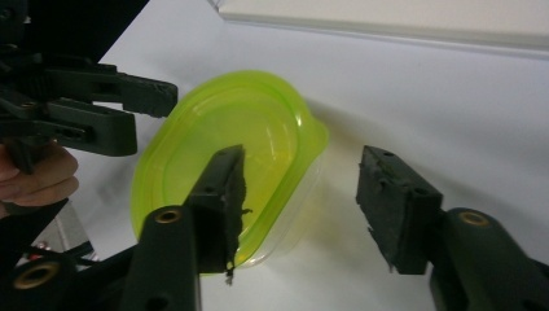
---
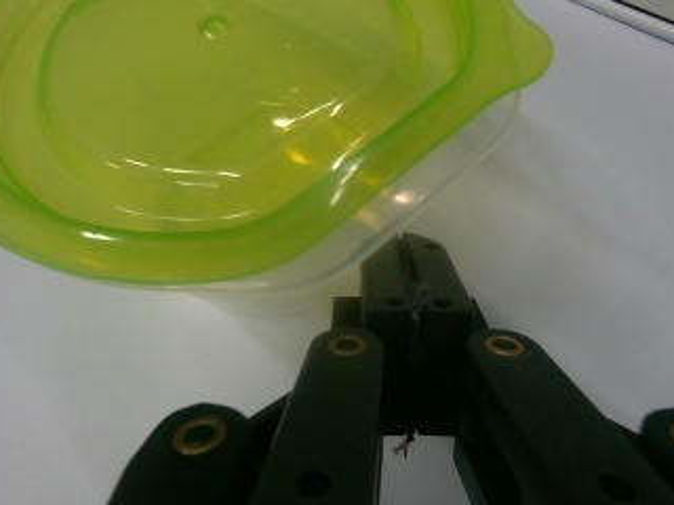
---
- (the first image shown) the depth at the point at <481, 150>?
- About 138 mm.
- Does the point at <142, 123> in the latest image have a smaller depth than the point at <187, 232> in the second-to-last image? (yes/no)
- No.
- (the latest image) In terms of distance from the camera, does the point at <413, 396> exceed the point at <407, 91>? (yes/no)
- No.
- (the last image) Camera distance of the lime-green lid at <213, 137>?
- About 143 mm.
